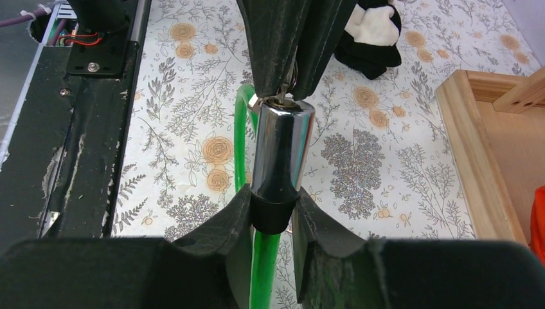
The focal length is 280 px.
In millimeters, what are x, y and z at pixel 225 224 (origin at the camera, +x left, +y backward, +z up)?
(16, -91, -22)

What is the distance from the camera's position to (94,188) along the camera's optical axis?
318mm

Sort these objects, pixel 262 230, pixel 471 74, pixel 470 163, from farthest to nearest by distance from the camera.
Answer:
pixel 471 74 > pixel 470 163 > pixel 262 230

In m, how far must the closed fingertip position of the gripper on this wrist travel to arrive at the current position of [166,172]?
0.229

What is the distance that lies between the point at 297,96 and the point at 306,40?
2.0cm

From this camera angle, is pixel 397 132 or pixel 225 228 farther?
pixel 397 132

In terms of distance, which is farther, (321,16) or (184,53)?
(184,53)

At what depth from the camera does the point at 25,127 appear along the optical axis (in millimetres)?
334

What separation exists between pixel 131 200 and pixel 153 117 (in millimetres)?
113

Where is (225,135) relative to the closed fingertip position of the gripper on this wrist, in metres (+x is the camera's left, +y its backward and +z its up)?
(0.064, -0.219, 0.048)

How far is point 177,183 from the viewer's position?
333 millimetres

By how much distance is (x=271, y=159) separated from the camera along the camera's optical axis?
0.107m

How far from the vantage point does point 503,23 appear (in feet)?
1.817

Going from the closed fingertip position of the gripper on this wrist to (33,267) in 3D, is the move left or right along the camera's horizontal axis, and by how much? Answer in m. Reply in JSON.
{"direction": "left", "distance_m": 0.028}

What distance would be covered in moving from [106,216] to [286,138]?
29.0cm

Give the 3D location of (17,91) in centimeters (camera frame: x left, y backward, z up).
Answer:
(33.1, -35.3, 8.5)

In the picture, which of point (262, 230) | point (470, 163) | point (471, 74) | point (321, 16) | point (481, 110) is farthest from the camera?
point (481, 110)

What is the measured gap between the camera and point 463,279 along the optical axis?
3.1cm

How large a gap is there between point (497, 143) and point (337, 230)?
461 mm

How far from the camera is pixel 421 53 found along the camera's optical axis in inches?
19.11

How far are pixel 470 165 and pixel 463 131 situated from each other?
4.9cm

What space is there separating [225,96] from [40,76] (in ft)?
0.800

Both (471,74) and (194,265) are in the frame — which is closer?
(194,265)

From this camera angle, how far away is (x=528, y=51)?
0.526 metres

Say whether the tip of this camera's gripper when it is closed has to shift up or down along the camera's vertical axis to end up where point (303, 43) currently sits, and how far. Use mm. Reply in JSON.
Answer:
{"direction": "up", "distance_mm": 56}

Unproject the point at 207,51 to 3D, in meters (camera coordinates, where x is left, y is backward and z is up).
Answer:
(0.104, -0.423, 0.162)

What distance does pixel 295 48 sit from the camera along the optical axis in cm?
8.9
